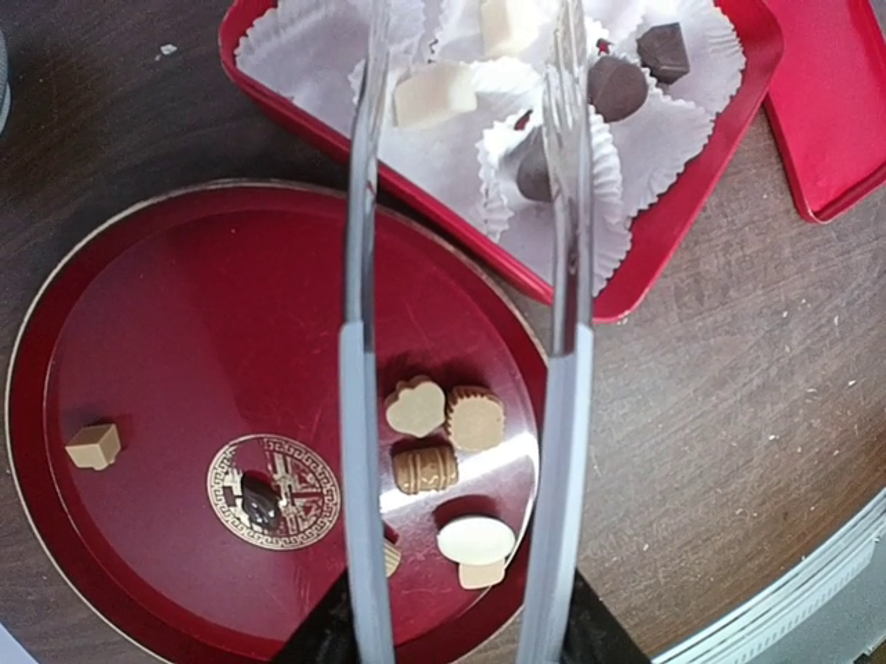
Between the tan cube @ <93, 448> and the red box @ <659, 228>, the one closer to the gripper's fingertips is the red box.
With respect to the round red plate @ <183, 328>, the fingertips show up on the right side of the frame.
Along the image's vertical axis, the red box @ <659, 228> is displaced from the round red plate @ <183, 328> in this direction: up.
